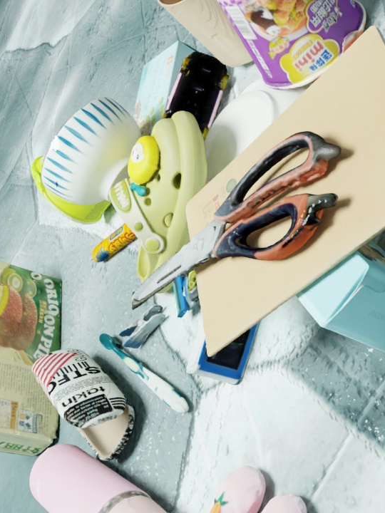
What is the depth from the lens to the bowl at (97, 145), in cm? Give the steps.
Opposite edges: (115, 101), (64, 200)
Real size across the view ≈ 11.6 cm
Size in pixels = √((115 - 64)² + (200 - 101)²) = 111 px
Focal length ≈ 650 px
Depth = focal length × real size / size in pixels = 650 × 11.6 / 111 = 67.9 cm
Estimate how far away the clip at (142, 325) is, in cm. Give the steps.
Opposite edges: (120, 343), (163, 309)
Real size across the view ≈ 5.7 cm
Size in pixels = √((163 - 120)² + (343 - 309)²) = 55 px
Depth = focal length × real size / size in pixels = 650 × 5.7 / 55 = 67.4 cm
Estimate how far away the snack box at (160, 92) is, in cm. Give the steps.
Opposite edges: (184, 43), (142, 134)
Real size across the view ≈ 11.5 cm
Size in pixels = √((184 - 142)² + (134 - 43)²) = 100 px
Depth = focal length × real size / size in pixels = 650 × 11.5 / 100 = 74.8 cm
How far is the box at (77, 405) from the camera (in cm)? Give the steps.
Opposite edges: (39, 357), (121, 450)
Real size across the view ≈ 13.1 cm
Size in pixels = √((121 - 39)² + (450 - 357)²) = 124 px
Depth = focal length × real size / size in pixels = 650 × 13.1 / 124 = 68.7 cm
